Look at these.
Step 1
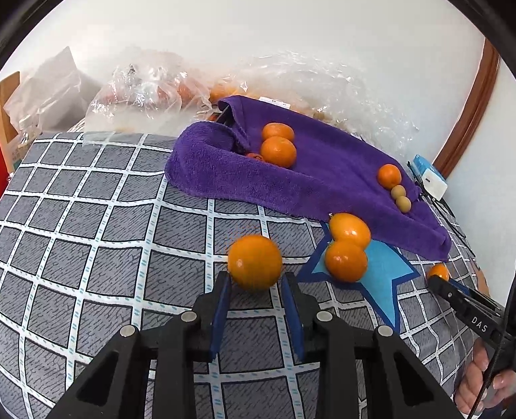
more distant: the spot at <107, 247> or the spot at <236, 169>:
the spot at <236, 169>
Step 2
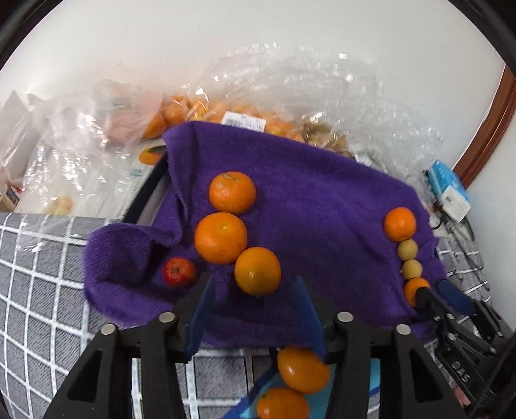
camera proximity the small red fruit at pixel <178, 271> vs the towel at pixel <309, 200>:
the small red fruit
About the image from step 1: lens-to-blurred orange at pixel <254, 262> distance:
0.11 meters
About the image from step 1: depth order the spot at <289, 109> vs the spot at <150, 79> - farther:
the spot at <289, 109>
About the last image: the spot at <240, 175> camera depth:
0.18 meters
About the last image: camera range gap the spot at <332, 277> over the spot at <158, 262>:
0.03 meters
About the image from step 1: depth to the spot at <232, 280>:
0.12 meters
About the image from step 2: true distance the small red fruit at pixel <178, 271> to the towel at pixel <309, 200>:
0.15 meters
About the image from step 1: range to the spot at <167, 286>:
0.11 meters
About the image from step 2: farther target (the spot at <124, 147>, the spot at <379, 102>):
the spot at <379, 102>
